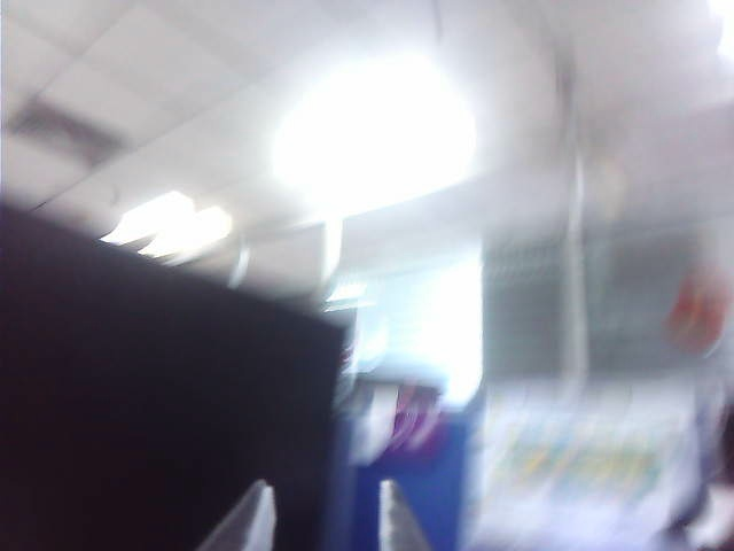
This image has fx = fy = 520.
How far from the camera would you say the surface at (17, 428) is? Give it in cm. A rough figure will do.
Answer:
46 cm
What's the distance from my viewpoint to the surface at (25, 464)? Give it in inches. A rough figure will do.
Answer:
18 in
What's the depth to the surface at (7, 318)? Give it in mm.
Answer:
458 mm
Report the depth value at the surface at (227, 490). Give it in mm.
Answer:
617 mm
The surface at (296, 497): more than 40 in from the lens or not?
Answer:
No
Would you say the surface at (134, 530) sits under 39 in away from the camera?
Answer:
Yes
